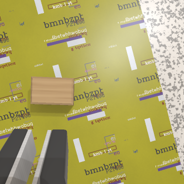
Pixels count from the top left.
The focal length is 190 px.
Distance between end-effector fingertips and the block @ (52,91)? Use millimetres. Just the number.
62
